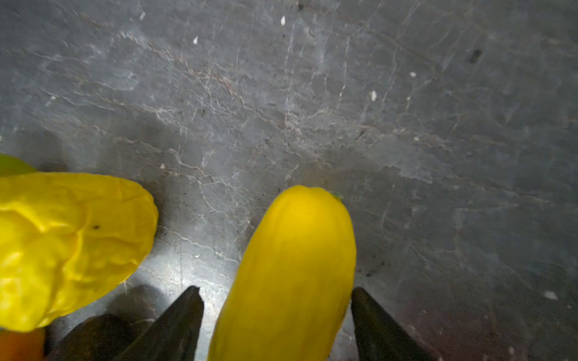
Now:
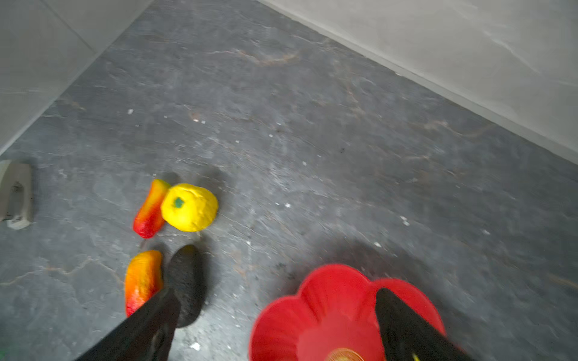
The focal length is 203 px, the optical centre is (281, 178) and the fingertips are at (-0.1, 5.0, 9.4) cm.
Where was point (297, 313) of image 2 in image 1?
out of view
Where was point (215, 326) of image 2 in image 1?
out of view
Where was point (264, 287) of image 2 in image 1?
out of view
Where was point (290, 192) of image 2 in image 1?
[338, 171]
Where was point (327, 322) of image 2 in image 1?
out of view
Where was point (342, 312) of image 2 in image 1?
out of view
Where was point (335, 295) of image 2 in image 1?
out of view
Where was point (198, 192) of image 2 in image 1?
[58, 212]
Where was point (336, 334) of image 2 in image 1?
out of view
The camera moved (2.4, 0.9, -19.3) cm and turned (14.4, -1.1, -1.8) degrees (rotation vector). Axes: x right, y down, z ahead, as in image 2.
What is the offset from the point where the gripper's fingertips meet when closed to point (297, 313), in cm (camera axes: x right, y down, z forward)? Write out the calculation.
In image 1: out of view, so can't triangulate
Estimated depth ≈ 25.0 cm
Right of the camera ≈ 2.0 cm
Down from the camera ≈ 15.5 cm
Offset = (right, down, depth) − fingertips = (2.0, 15.5, 25.0) − (-0.1, 5.0, 9.4) = (2.1, 10.5, 15.6) cm
Between the fingers? no
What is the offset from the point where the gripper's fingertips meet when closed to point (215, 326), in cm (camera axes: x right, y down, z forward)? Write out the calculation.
In image 1: out of view, so can't triangulate
Estimated depth ≈ 27.7 cm
Right of the camera ≈ -9.1 cm
Down from the camera ≈ 18.9 cm
Offset = (right, down, depth) − fingertips = (-9.1, 18.9, 27.7) − (-0.1, 5.0, 9.4) = (-9.0, 13.9, 18.3) cm
Between the fingers? no
